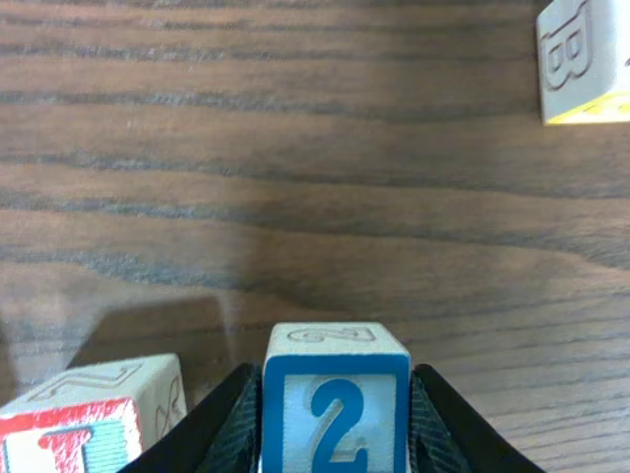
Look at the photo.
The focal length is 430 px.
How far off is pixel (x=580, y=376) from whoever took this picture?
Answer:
119 millimeters
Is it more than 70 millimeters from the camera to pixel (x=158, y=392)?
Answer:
yes
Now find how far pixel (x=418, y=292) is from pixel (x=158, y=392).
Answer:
69 millimeters
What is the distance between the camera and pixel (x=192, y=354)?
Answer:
114 millimeters
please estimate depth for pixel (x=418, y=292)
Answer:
116 millimeters
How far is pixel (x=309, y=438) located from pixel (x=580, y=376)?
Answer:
85 millimeters
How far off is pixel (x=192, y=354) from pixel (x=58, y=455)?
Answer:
37 millimeters
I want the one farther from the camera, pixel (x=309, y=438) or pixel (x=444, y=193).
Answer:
pixel (x=444, y=193)
